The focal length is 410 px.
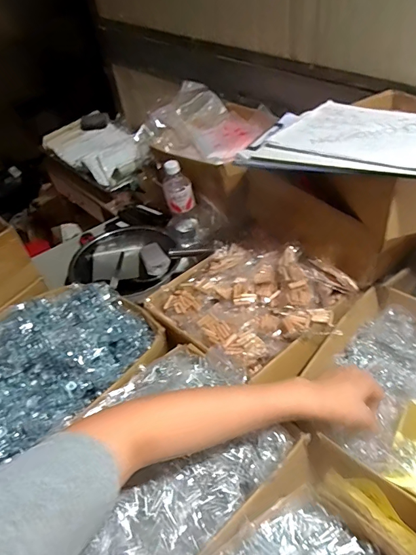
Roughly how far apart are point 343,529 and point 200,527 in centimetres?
17.0

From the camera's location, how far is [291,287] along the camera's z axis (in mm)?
699

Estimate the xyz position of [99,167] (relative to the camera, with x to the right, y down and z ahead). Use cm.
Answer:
(-31.4, -32.0, 128.3)

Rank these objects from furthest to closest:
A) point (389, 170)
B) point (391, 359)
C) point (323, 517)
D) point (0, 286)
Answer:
1. point (0, 286)
2. point (391, 359)
3. point (389, 170)
4. point (323, 517)

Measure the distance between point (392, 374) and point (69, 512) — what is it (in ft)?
1.673

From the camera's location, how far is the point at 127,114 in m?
1.534

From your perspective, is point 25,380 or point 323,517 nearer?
point 323,517

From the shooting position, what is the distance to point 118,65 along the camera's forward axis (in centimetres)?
137.6

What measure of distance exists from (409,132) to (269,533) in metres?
0.608

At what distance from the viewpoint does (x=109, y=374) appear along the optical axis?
66.1cm

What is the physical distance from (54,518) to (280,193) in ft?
2.275

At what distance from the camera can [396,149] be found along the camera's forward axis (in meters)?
0.580

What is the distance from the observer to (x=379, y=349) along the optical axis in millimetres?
659

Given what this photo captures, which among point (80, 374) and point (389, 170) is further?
point (80, 374)

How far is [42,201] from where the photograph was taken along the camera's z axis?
2.202 m

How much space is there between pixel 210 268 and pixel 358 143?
333 mm

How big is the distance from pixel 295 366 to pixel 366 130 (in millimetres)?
399

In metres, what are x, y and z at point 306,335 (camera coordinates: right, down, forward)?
(0.161, 0.095, 0.635)

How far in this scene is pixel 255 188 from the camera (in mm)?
846

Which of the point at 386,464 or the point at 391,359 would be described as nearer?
the point at 386,464

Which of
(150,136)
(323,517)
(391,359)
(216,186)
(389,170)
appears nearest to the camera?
(323,517)

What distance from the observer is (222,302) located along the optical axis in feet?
2.441

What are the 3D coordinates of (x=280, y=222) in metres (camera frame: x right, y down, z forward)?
(0.150, -0.109, 0.822)
